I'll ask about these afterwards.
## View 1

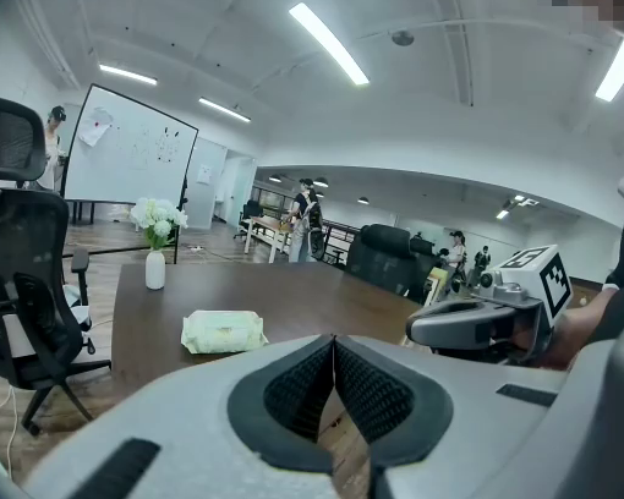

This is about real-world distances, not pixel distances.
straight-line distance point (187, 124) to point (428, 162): 3.20 metres
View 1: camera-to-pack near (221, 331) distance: 0.37 metres
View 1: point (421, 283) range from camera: 1.99 metres
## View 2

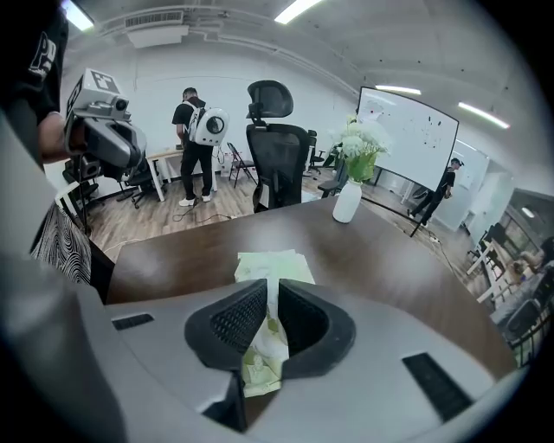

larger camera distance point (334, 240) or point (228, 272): point (334, 240)
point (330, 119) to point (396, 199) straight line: 3.08 metres
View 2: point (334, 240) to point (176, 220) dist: 1.88 metres
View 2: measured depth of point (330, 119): 3.29 metres
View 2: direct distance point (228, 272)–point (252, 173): 2.86 metres
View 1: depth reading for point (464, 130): 1.90 metres
